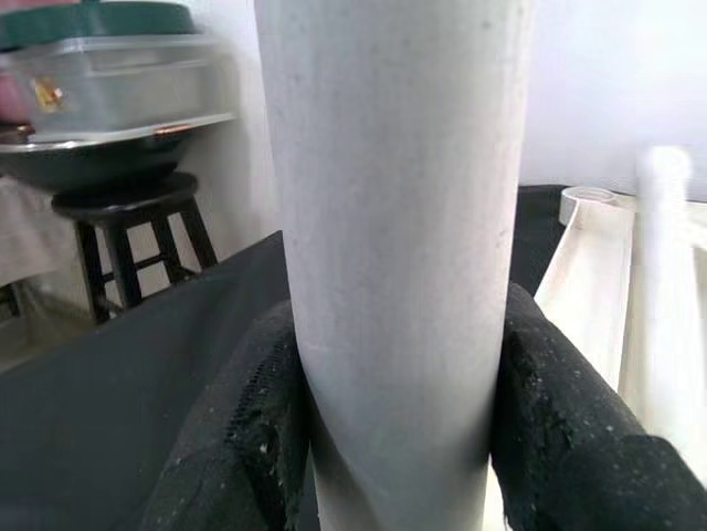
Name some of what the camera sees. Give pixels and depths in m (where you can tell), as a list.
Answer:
- plastic box [120, 79]
- leg [397, 220]: 0.054 m

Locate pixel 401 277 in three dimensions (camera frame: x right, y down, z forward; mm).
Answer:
(6, 2, 56)

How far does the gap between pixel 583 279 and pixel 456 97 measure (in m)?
0.306

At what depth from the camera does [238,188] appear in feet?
3.326

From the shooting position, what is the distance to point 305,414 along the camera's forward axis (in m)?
0.074

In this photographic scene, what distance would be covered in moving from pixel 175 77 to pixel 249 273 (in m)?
0.581

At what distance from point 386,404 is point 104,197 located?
85.9cm

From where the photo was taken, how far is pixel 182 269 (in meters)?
0.968

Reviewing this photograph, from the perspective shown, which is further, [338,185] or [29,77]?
[29,77]

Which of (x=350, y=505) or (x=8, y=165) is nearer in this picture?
(x=350, y=505)

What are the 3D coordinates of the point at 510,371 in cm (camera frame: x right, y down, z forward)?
(2.4, 1.7, 6.9)

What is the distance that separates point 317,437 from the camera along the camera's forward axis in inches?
2.91

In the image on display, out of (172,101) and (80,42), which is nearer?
(80,42)

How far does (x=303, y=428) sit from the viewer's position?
73mm

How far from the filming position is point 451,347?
0.198ft

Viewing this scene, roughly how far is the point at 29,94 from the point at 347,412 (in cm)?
91.7

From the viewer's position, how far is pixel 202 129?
98.4 cm

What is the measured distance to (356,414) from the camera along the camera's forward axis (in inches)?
2.58
